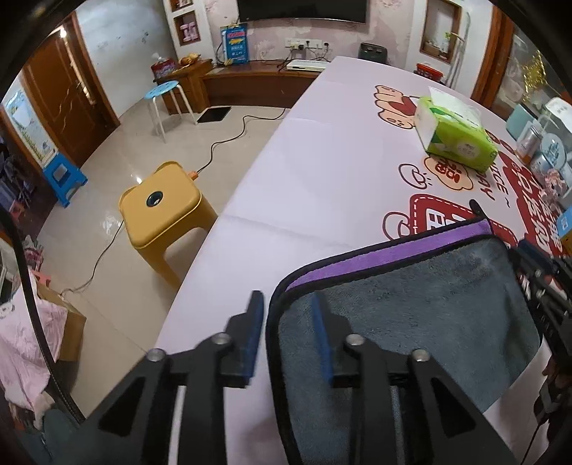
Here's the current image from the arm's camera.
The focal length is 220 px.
- What's the z-distance of the grey towel at (x=429, y=308) from the camera?
- roughly 15.2 centimeters
- Depth order question: does the point at (x=377, y=96) come after the yellow stool going away from the camera? Yes or no?
- no
- How far are the point at (x=397, y=374) and the point at (x=272, y=355) from each other?
- roughly 10.3 centimeters
- Point to the pink printed tablecloth.
- (x=322, y=161)
